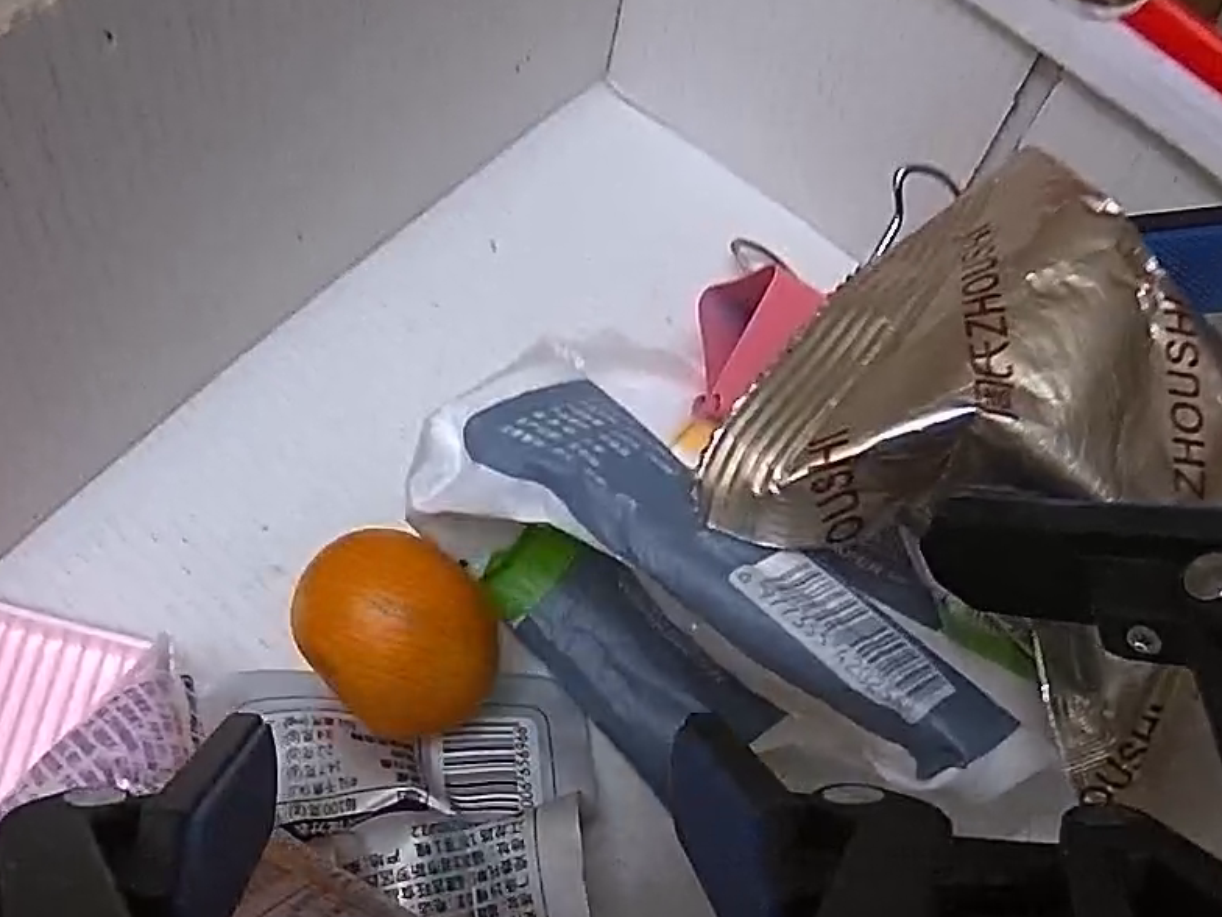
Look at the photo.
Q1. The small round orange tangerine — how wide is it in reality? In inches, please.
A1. 1.4 in.

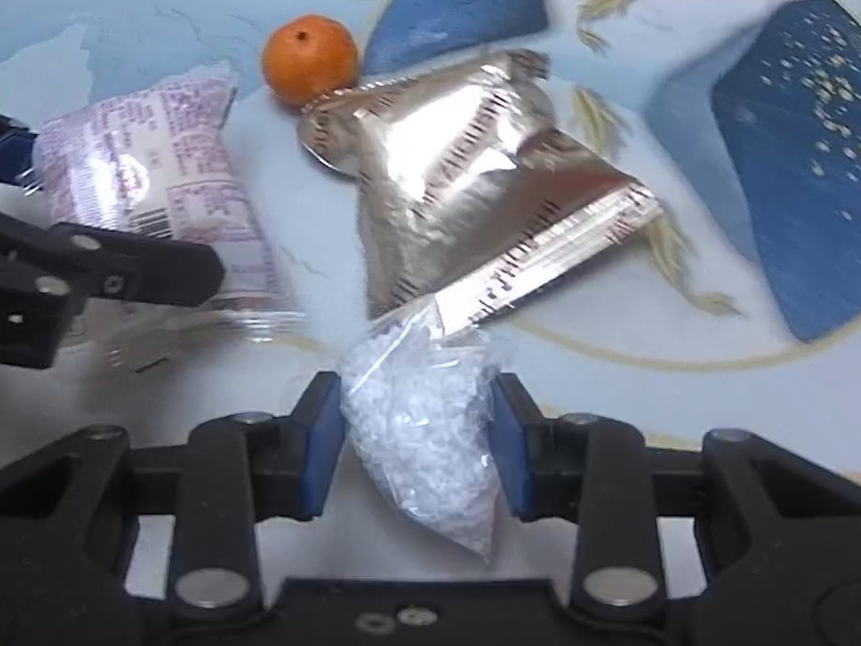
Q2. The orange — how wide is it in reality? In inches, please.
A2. 1.5 in.

